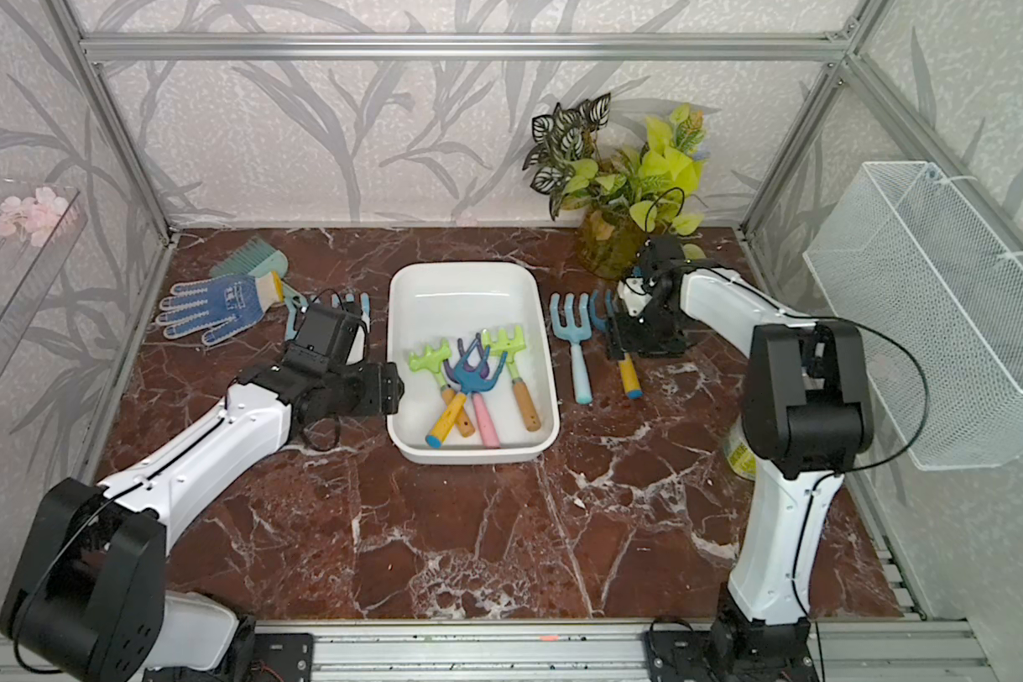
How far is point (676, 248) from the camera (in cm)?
86.1
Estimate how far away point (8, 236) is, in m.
0.776
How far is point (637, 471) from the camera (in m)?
0.913
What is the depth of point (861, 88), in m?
0.950
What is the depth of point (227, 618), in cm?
63.5
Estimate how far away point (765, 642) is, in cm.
65.1
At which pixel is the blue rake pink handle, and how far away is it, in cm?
(472, 374), 99.7 cm
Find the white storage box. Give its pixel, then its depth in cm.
(435, 300), 111.1 cm
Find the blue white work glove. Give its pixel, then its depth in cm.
(216, 309), 110.0 cm
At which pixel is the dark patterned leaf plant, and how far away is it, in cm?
(561, 137), 105.5 cm
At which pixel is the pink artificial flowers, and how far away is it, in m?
(44, 217), 0.766 m
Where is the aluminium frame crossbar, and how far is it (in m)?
(103, 49), 0.951 m
